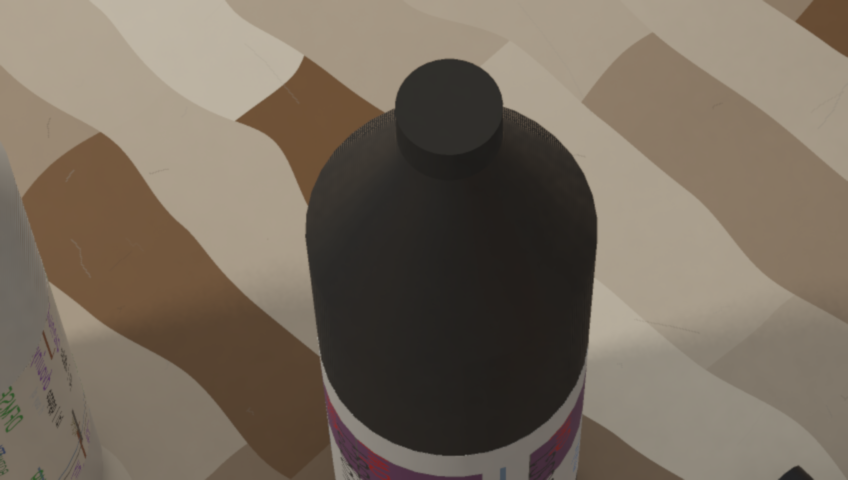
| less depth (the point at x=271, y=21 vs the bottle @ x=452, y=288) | bottle @ x=452, y=288 |
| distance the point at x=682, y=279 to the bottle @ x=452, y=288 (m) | 0.296 |
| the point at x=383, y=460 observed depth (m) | 0.953 |
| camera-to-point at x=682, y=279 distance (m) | 1.125 |
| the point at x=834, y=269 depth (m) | 1.126 |
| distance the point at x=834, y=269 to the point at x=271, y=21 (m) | 0.246 |
